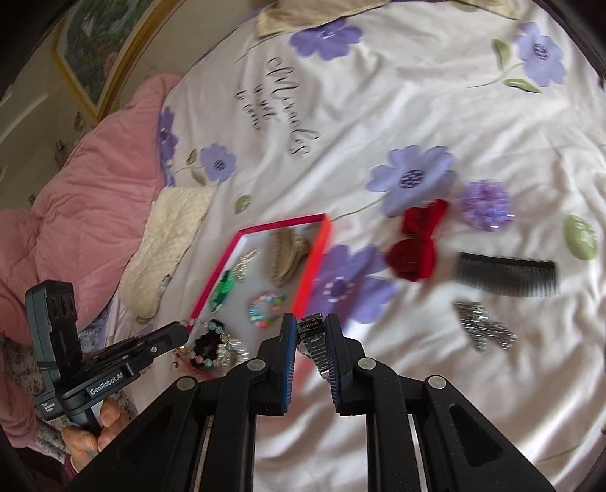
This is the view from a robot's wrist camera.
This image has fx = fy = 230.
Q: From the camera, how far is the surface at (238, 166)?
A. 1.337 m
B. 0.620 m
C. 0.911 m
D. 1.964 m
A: B
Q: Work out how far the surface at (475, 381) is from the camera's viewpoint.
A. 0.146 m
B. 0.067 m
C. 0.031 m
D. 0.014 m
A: A
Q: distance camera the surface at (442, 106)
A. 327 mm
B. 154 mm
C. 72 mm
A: A
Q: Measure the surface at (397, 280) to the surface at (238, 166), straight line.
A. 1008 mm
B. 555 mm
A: B
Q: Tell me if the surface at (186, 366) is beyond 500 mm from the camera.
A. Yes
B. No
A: B
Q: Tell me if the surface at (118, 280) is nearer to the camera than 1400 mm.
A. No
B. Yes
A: B
